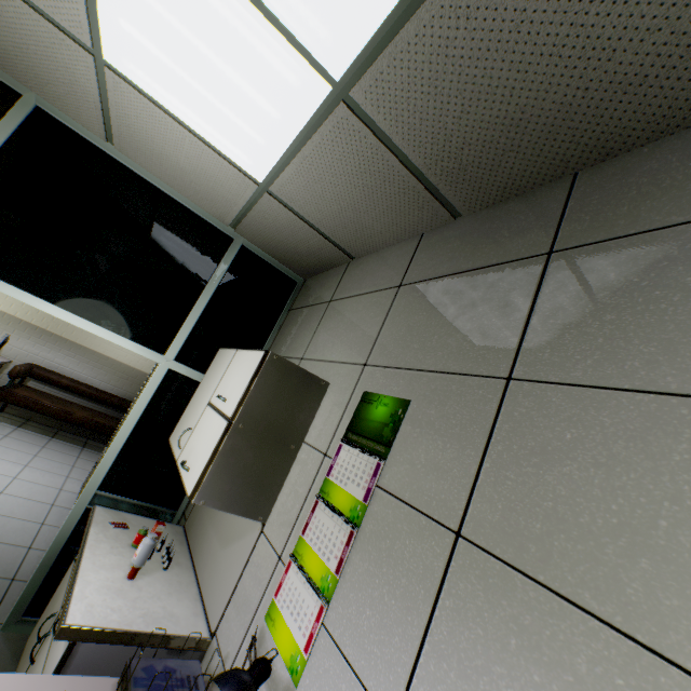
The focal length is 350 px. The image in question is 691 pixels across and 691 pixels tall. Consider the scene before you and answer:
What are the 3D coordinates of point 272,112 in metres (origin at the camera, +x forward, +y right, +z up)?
(1.66, -0.35, 1.11)

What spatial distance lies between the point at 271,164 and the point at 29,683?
8.05 ft

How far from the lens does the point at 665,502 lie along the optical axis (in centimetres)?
69

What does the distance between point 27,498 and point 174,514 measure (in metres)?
2.49

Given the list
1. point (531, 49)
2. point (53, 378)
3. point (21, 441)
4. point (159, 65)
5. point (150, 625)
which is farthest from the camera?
point (53, 378)

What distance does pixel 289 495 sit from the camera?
1.75 m

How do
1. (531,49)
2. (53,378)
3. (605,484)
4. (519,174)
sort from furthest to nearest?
(53,378) → (519,174) → (531,49) → (605,484)

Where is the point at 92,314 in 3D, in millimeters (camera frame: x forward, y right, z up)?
(2576, -1888, 229)

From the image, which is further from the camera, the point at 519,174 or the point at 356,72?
the point at 519,174

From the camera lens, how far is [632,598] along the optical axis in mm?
657

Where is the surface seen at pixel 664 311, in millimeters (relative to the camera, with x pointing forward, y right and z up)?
(850, 785, 84)

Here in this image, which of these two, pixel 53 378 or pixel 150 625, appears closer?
pixel 150 625

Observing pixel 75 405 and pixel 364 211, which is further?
pixel 75 405

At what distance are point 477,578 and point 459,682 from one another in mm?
219

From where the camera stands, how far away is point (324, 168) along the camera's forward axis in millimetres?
1859

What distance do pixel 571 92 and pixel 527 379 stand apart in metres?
0.91

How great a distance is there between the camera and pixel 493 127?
1.28 m

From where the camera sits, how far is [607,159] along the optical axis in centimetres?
121

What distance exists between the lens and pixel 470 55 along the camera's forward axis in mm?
1101

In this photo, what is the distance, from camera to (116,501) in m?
2.64

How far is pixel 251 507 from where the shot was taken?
1753 mm

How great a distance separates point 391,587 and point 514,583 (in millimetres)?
398

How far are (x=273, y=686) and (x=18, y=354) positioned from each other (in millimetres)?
7759
